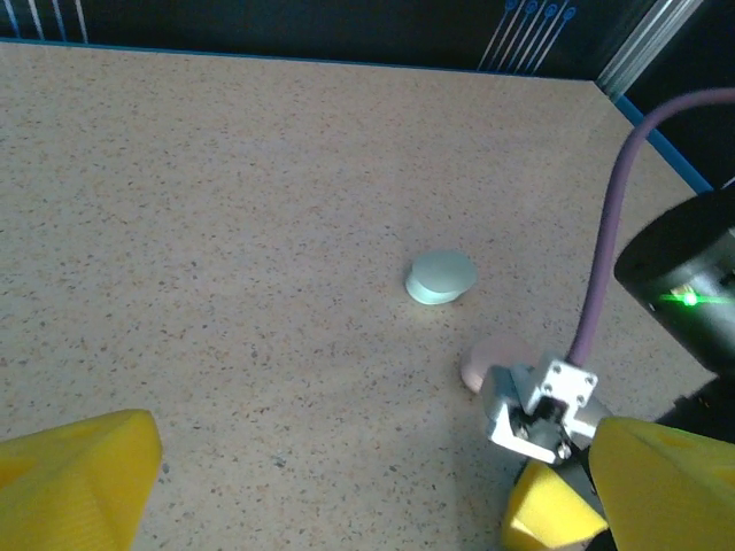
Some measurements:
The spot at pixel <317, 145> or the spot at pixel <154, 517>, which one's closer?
the spot at pixel <154, 517>
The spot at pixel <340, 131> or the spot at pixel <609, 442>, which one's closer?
the spot at pixel <609, 442>
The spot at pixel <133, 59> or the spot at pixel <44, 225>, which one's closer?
the spot at pixel <44, 225>
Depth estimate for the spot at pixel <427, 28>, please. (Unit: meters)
0.577 m
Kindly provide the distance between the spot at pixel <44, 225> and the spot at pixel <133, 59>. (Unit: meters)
0.218 m
